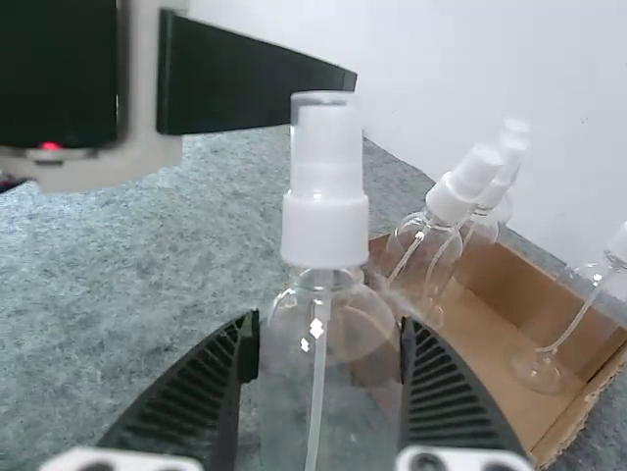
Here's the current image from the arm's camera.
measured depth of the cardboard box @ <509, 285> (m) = 0.336
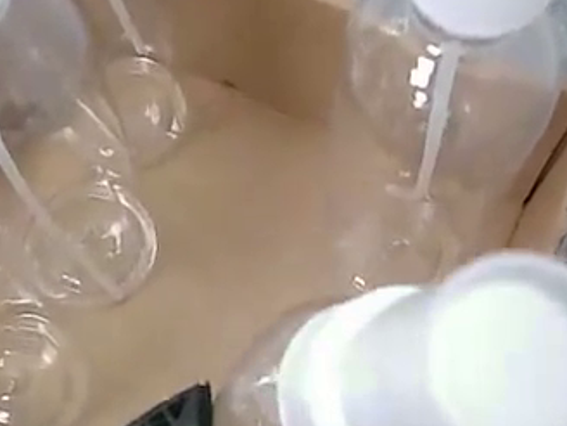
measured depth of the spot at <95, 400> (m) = 0.220
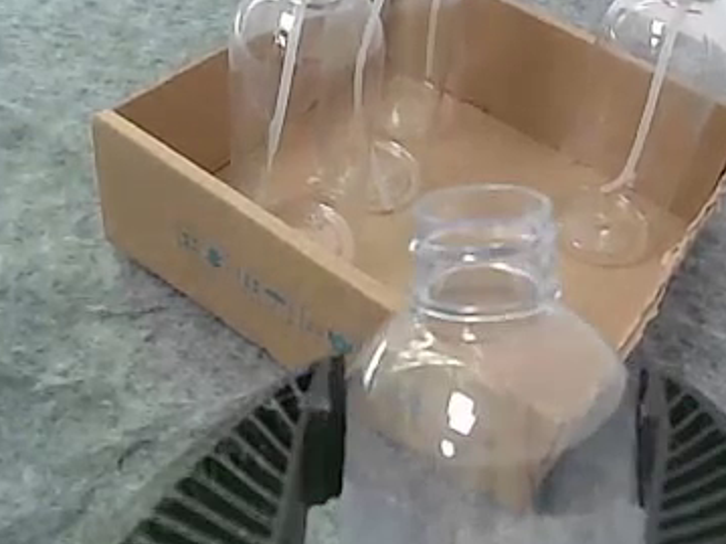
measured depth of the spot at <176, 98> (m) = 0.291
